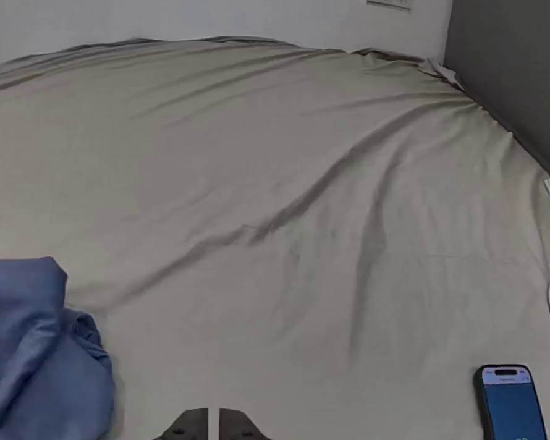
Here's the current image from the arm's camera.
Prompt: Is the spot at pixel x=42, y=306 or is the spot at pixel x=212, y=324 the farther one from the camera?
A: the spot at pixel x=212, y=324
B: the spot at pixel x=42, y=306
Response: A

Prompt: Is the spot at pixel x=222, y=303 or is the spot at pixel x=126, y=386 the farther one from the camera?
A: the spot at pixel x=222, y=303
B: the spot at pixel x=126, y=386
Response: A

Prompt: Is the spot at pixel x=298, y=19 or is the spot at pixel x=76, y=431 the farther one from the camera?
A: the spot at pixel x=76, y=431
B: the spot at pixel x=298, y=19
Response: B

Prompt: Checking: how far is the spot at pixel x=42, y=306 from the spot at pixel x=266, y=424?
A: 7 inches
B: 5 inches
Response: A

